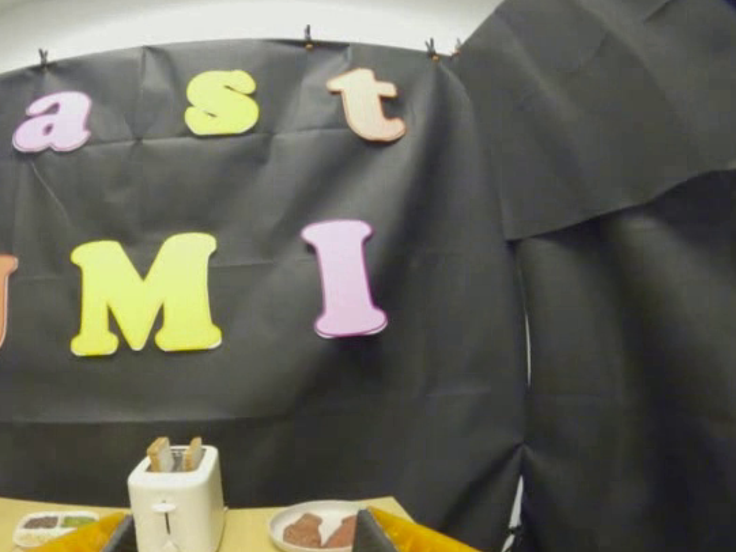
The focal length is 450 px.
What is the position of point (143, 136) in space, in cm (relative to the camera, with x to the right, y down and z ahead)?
(-54.9, -44.4, 99.5)

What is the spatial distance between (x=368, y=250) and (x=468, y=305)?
11.44 inches

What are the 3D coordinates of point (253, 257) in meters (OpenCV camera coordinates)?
(-0.262, -0.051, 0.991)

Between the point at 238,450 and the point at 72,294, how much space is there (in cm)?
57.3

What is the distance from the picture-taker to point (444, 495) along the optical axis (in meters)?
0.95

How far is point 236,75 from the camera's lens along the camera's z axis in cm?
112.3

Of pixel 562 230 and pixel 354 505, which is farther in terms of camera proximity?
pixel 562 230

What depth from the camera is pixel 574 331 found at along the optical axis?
93.2 cm

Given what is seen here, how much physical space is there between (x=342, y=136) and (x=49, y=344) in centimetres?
95.2

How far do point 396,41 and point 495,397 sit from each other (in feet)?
4.34

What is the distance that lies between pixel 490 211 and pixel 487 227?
59 mm

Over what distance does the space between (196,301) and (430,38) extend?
1.33 metres

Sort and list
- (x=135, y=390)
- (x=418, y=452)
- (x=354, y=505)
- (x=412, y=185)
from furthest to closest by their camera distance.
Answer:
(x=412, y=185)
(x=418, y=452)
(x=135, y=390)
(x=354, y=505)

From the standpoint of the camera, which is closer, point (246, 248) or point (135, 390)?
point (135, 390)

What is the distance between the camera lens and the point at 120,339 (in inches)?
33.75

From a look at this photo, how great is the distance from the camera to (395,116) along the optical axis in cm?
121.8

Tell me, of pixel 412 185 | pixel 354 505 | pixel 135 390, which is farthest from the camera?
pixel 412 185

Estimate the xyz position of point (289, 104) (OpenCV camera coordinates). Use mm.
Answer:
(-182, -552, 1135)

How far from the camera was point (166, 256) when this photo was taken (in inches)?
36.94

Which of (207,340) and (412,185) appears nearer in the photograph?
(207,340)

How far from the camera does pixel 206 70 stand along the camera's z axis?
43.43 inches

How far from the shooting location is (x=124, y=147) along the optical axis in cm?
97.1

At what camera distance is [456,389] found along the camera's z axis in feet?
3.35
